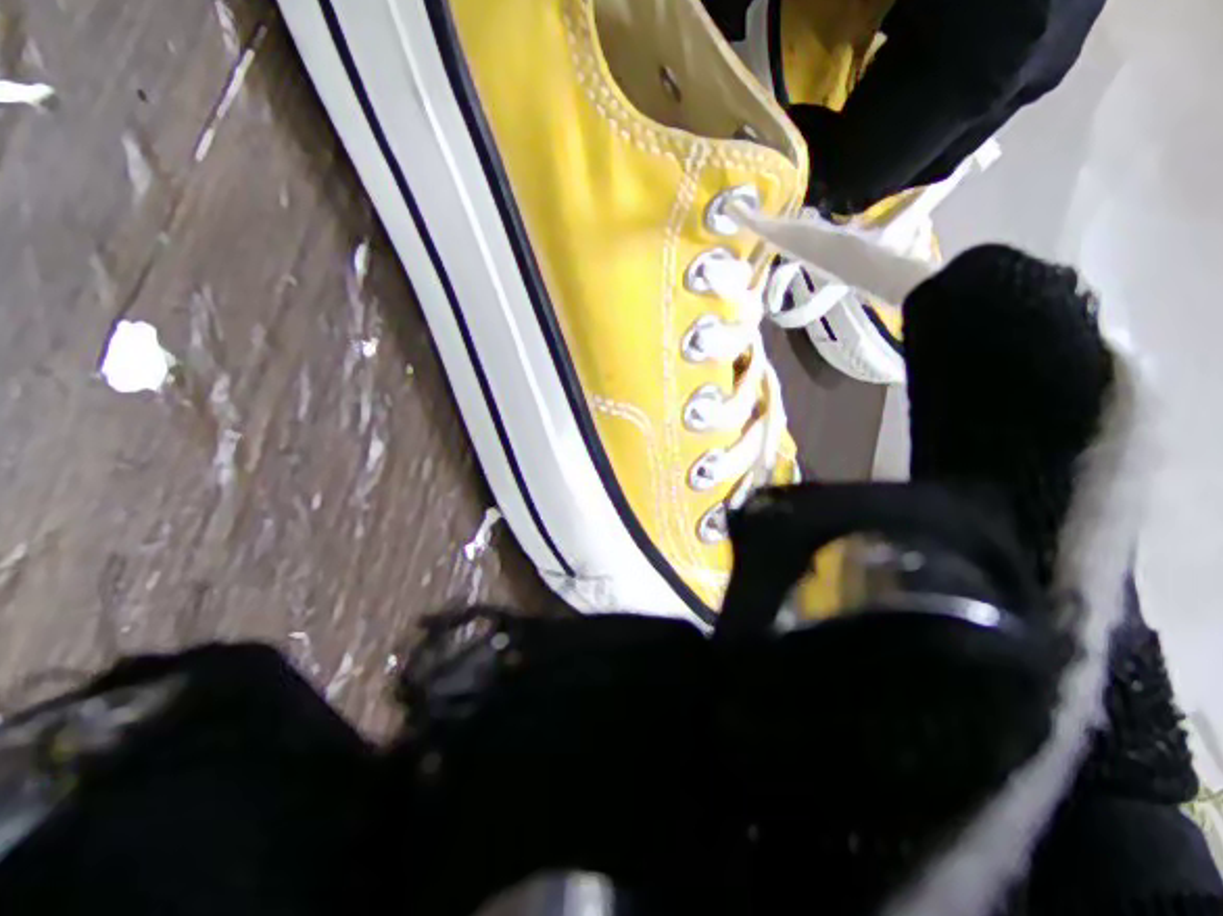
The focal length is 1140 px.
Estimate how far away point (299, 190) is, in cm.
19.4
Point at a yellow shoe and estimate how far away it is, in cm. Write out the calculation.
Position in the image: (574, 147)
Opposite edges: (382, 218), (775, 105)
Size in pixels = sqrt((775 - 382)**2 + (218 - 105)**2) = 409 px
True size ~ 7.8 cm
Distance = focal length * true size / size in pixels = 1140 * 7.8 / 409 = 21.7 cm
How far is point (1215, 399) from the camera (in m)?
0.581
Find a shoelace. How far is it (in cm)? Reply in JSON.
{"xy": [723, 272], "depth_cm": 23.9}
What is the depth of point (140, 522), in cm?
16.3
